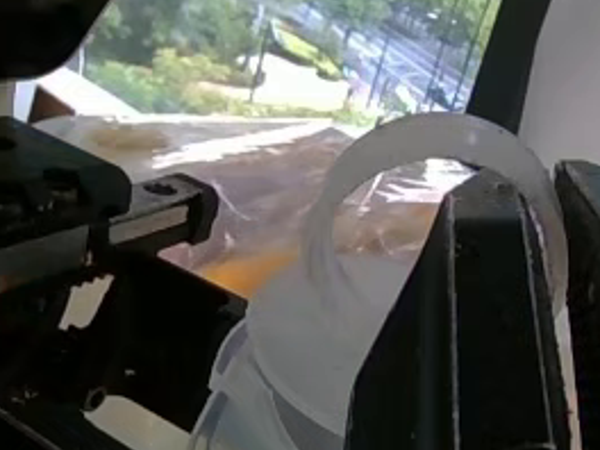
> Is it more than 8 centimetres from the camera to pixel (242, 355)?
Yes.
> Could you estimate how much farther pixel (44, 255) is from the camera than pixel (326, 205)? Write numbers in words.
Three centimetres.
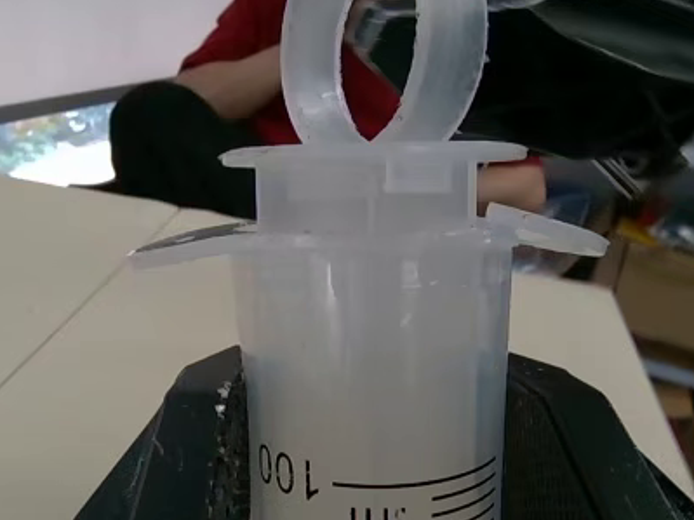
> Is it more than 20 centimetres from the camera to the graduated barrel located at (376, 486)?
No.
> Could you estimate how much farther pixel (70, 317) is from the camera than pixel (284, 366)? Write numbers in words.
Thirty-five centimetres.
